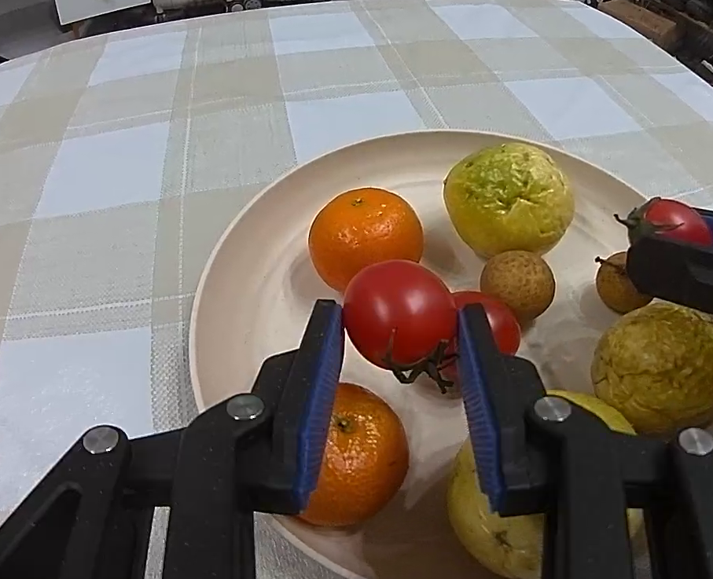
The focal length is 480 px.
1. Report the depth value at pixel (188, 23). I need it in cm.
41.0 centimeters from the camera.
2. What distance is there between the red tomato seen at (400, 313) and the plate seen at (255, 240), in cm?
Best guess: 11.1 centimeters.
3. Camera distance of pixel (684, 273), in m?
0.110 meters.
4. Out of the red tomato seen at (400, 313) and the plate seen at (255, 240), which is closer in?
The red tomato, I think.
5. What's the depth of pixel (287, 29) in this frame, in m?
I'd estimate 0.392 meters.
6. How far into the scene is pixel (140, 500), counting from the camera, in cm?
Its depth is about 7.3 centimeters.
